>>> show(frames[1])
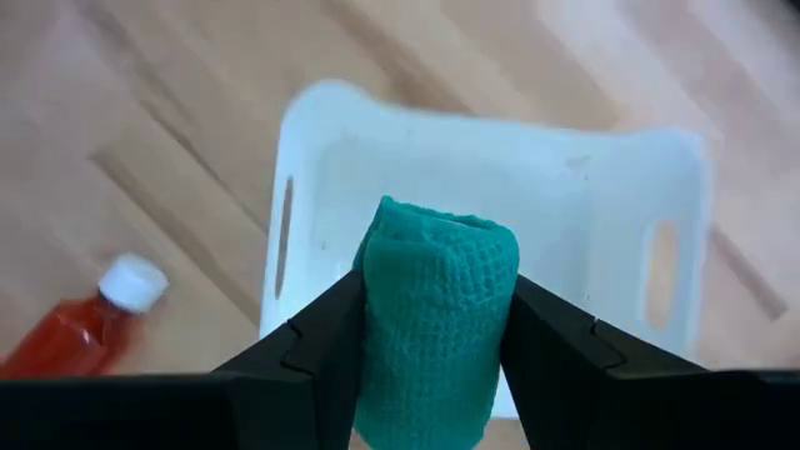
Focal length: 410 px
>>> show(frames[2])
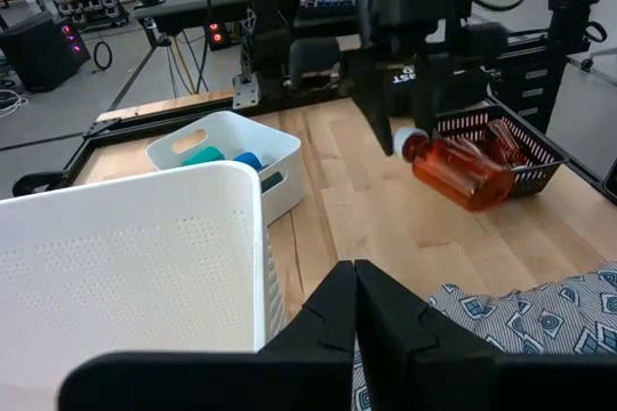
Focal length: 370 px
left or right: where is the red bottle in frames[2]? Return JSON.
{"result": "right"}
